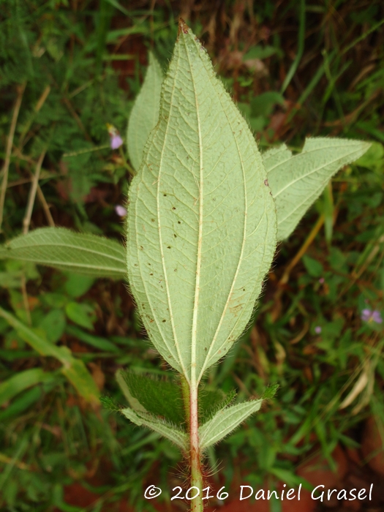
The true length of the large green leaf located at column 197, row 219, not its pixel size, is 9 cm.
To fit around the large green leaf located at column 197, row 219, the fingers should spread 4 cm.
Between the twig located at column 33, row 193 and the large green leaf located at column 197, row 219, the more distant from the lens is the twig.
